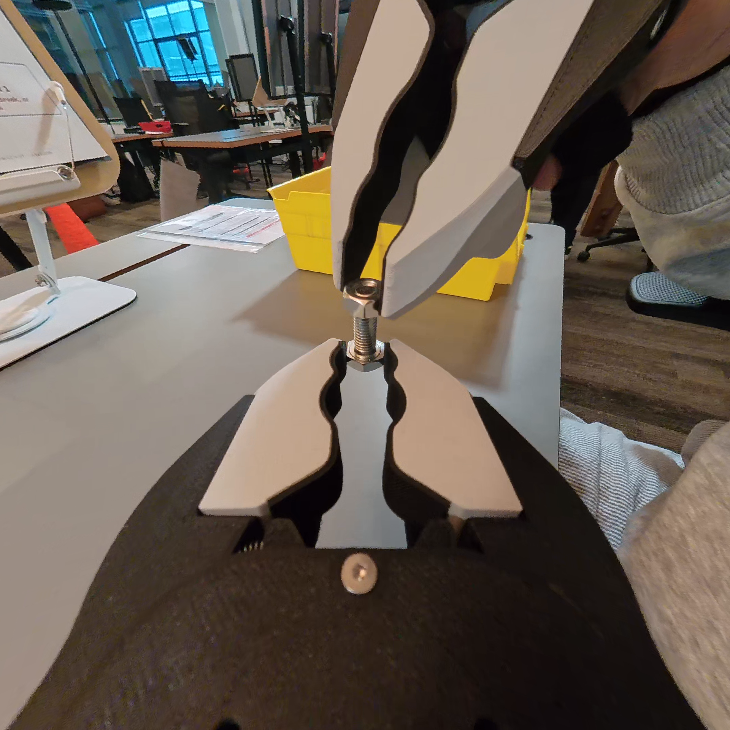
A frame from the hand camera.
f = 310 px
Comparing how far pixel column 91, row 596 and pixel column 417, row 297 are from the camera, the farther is pixel column 417, row 297.
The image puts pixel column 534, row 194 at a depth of 310.4cm.
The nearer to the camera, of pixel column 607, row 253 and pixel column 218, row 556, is pixel column 218, row 556.
